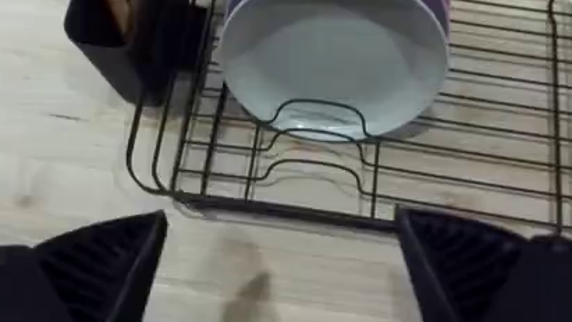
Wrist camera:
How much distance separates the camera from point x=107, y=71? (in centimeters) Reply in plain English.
In this image, the depth of point x=107, y=71 is roughly 38.4 cm.
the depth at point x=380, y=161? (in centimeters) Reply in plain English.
The distance from the camera to point x=380, y=161 is 46.3 cm.
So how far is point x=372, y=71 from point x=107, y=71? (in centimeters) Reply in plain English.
The straight-line distance between point x=372, y=71 and point x=107, y=71 is 20.5 cm.
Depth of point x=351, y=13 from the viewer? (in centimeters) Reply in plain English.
The camera is separated from point x=351, y=13 by 36.9 cm.
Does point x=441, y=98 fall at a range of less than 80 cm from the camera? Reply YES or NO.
YES
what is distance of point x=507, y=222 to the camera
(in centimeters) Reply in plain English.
In this image, the depth of point x=507, y=222 is roughly 44.5 cm.
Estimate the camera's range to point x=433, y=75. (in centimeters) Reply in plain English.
Point x=433, y=75 has a depth from the camera of 39.7 cm.
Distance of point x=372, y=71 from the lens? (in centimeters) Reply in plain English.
The camera sees point x=372, y=71 at a depth of 41.2 cm.
